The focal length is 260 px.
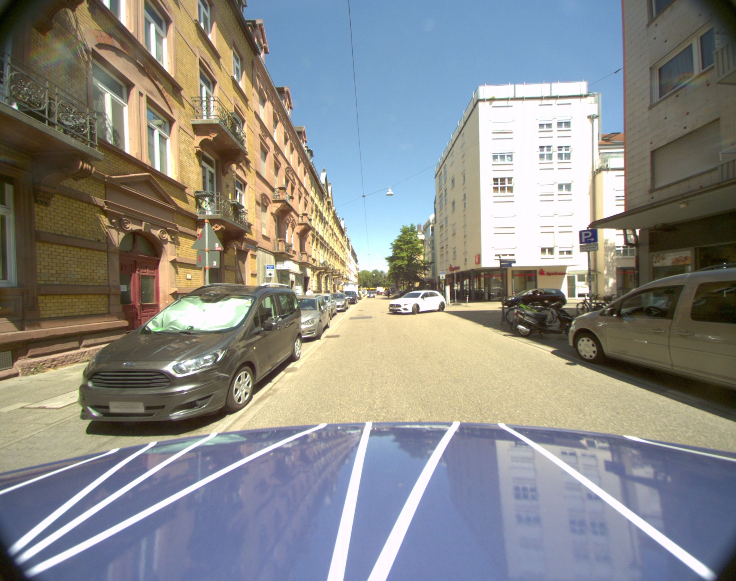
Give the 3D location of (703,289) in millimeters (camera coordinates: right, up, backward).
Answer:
(4614, 49, -3572)

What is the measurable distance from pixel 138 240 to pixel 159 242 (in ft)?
1.88

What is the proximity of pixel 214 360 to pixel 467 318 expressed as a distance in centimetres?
1308

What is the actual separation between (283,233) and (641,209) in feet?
62.8

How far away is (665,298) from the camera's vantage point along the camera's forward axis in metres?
3.94

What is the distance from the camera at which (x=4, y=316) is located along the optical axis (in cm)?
464

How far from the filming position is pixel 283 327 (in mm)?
5105

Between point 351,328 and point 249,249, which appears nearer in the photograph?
point 351,328

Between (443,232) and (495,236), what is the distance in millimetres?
13201

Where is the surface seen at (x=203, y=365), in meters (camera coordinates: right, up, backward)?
(-1.84, -0.80, -2.87)

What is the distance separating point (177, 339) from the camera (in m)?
3.24

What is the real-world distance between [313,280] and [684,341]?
94.3 ft

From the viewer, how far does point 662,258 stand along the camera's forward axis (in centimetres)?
864

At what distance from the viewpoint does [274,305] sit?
5.05 metres

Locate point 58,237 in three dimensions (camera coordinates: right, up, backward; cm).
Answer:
(-662, 119, -551)

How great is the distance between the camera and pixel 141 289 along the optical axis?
307 inches

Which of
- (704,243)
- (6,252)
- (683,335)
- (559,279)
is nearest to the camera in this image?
(683,335)

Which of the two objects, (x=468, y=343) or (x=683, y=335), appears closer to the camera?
(x=683, y=335)

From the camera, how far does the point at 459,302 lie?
2549 centimetres

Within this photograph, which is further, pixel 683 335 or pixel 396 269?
pixel 396 269

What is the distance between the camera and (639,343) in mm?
4253

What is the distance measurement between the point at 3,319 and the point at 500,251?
25279 millimetres

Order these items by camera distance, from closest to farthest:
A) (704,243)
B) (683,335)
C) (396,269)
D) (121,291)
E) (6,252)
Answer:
(683,335), (6,252), (121,291), (704,243), (396,269)
